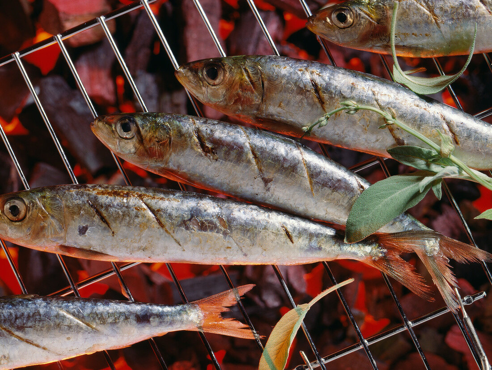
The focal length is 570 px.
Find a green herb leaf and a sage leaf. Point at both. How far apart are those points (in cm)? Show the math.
Green herb leaf: at (288, 332), depth ~ 22.4 cm
Sage leaf: at (384, 203), depth ~ 20.5 cm
Offset in the image plane ~ 6.1 cm
Depth offset = 22.4 - 20.5 = 1.9 cm
Distance = sqrt(offset in the image plane**2 + depth offset**2) = sqrt(6.1**2 + 1.9**2) = 6.4 cm
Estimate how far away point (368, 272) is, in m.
0.275
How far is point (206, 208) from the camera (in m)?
0.228
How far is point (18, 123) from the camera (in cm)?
27.5
